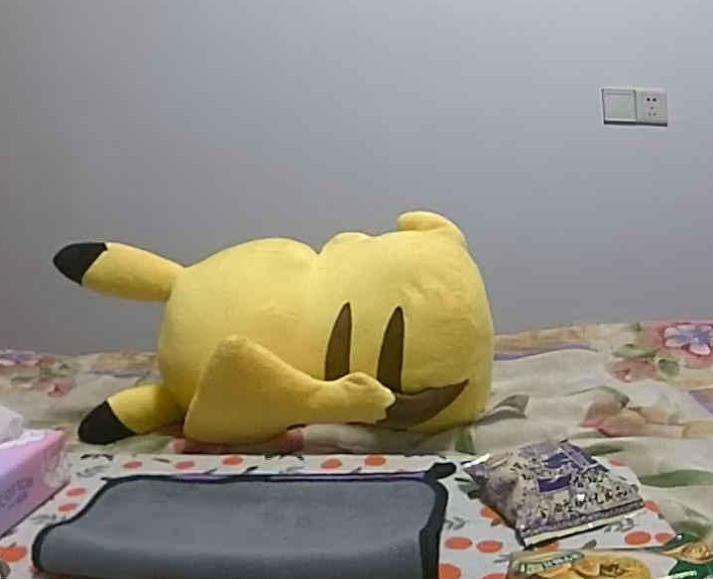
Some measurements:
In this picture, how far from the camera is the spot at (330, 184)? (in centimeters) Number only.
184.5

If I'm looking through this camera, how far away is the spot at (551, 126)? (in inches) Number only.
69.5

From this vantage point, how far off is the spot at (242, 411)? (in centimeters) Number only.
73.2

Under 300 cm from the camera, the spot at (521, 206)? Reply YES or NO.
YES

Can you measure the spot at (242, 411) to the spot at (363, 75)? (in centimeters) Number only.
126.0

